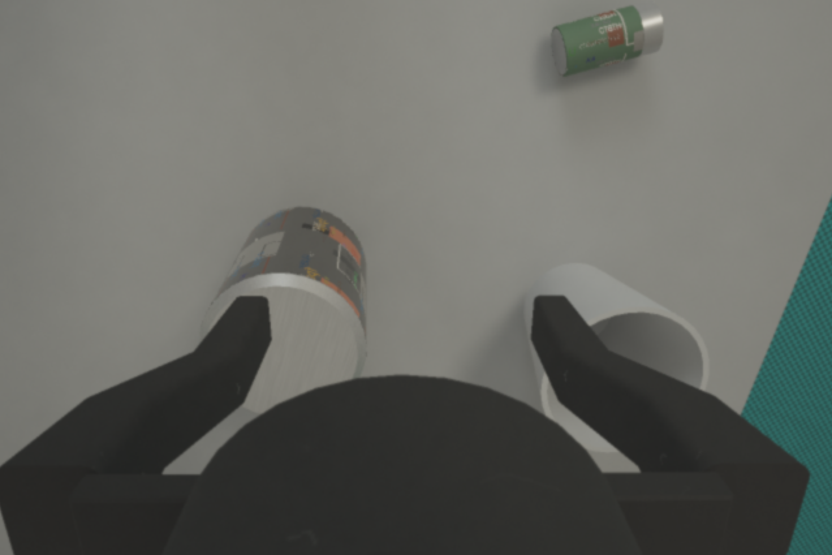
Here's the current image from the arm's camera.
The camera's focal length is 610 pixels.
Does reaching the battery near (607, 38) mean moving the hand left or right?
right
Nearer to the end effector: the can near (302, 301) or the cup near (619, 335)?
the can
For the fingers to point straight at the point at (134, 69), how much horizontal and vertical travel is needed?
left 5.5 in; up 2.2 in
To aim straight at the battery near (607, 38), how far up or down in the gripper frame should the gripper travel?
up 2.8 in
